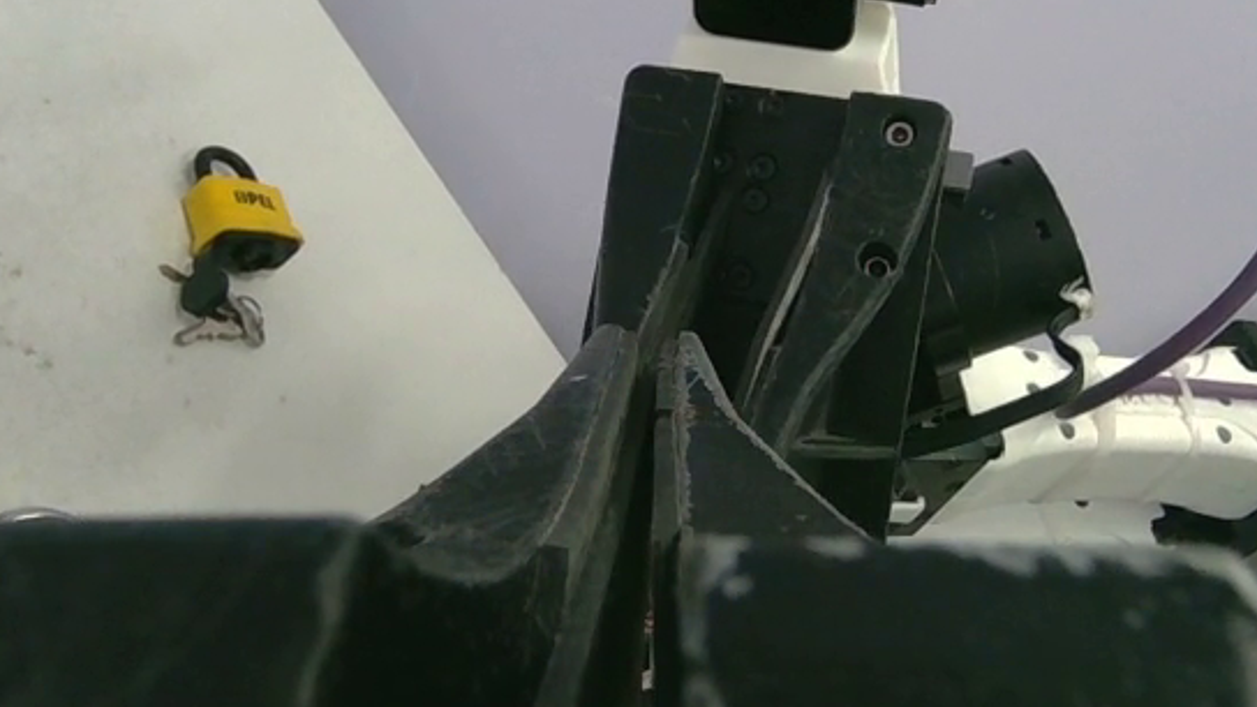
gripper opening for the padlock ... 4.6 centimeters
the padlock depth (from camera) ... 46.5 centimeters
